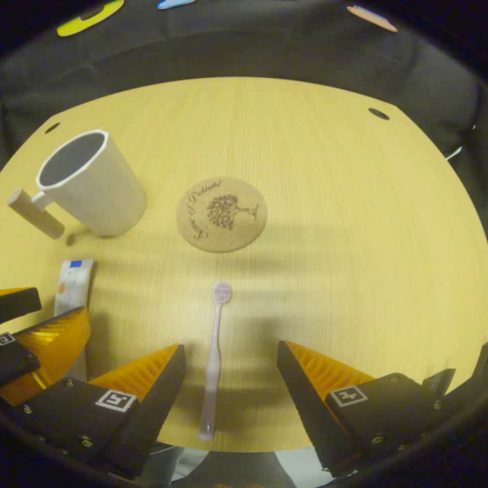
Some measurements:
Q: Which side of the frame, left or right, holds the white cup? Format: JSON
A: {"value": "left"}
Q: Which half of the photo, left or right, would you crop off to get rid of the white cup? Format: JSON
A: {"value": "left"}
